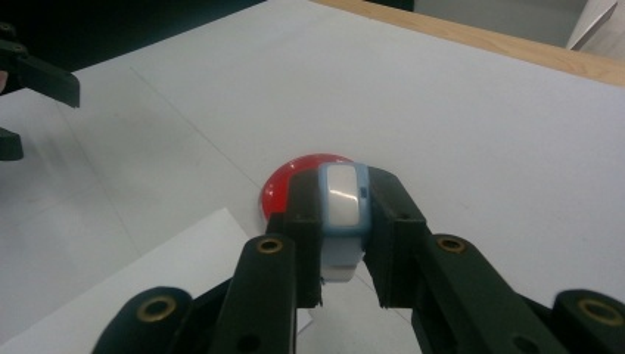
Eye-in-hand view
<question>Estimate depth: point (330, 77).
A. 14 inches
B. 5 inches
C. 8 inches</question>
<answer>A. 14 inches</answer>
<question>Find how much deeper point (528, 22) is than point (258, 24) in this image.
A. 66 inches
B. 17 inches
C. 34 inches
D. 130 inches</question>
<answer>C. 34 inches</answer>
<question>I want to know how far point (506, 232) is from the camera.
A. 8 inches
B. 16 inches</question>
<answer>A. 8 inches</answer>
